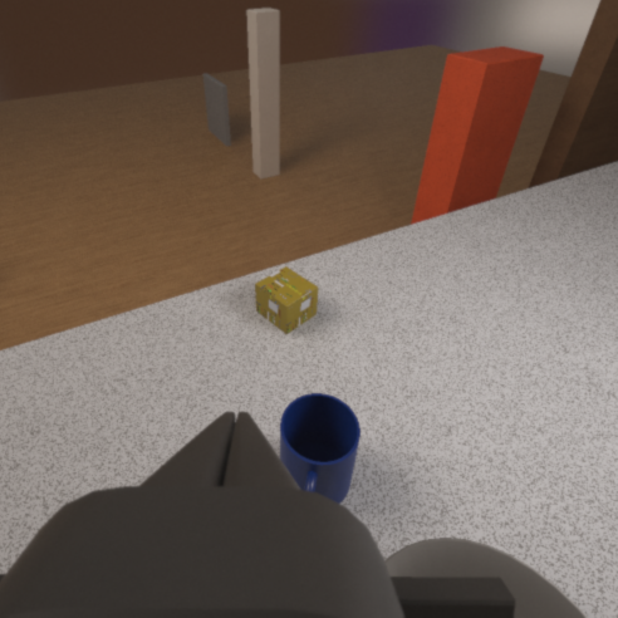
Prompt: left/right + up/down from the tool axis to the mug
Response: 3.0 inches right / 7.4 inches down

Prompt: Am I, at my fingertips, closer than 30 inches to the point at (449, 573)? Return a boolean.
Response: true

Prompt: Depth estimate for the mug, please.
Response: about 20.7 inches

